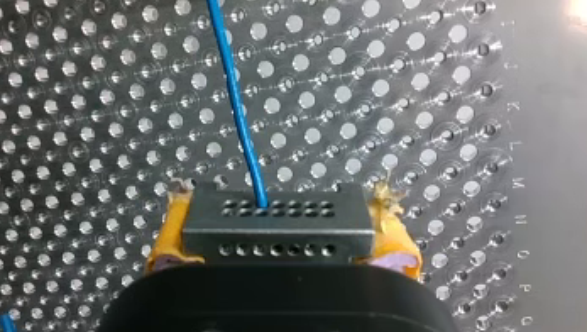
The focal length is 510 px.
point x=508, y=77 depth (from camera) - 28.4 centimetres
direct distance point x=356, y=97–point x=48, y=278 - 24.6 centimetres
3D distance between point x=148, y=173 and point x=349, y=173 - 12.6 centimetres
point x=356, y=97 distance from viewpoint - 30.4 centimetres
